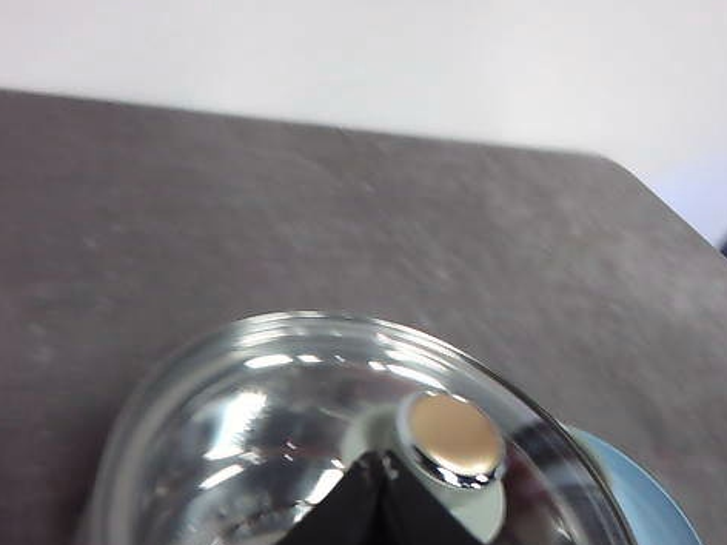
The axial distance from the jaws to the lid is 197 millimeters.
The arm's lateral step to align the jaws with the lid is 69 millimeters left.
